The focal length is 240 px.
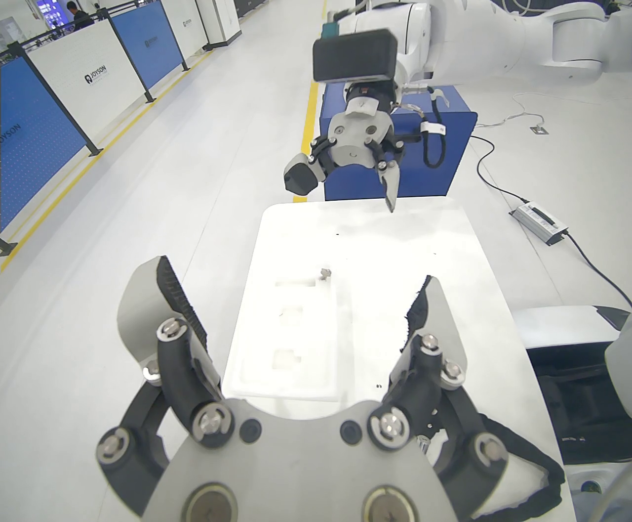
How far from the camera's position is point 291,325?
1.632 feet

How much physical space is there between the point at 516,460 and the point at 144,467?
1.771ft

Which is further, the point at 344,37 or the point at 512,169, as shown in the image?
the point at 512,169

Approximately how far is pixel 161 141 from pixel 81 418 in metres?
2.704

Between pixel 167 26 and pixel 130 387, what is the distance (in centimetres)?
537.2

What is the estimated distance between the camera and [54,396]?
1079 mm

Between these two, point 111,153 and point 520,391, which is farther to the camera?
point 111,153

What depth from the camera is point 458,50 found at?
26.6 centimetres

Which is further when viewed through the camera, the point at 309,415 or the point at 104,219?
the point at 104,219

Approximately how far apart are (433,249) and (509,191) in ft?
4.748

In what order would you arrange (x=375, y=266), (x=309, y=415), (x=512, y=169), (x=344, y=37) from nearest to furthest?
(x=344, y=37) → (x=309, y=415) → (x=375, y=266) → (x=512, y=169)

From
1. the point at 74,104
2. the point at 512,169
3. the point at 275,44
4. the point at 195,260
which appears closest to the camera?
the point at 195,260

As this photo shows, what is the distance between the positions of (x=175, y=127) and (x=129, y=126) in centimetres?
88.1

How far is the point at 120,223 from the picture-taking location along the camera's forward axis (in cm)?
181.3

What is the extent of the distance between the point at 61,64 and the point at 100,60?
59.2 centimetres

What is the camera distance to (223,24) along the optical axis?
4.541m

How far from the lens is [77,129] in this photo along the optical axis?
7.910 feet

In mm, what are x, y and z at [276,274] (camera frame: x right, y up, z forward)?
(-63, -23, 580)

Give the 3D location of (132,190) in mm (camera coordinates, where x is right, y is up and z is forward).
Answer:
(-1535, 675, 2072)

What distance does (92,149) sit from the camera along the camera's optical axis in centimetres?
260.3

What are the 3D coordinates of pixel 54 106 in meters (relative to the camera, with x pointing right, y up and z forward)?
(-2.534, 1.622, 2.137)

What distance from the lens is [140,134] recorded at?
280.2 cm

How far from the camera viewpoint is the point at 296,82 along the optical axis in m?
3.025
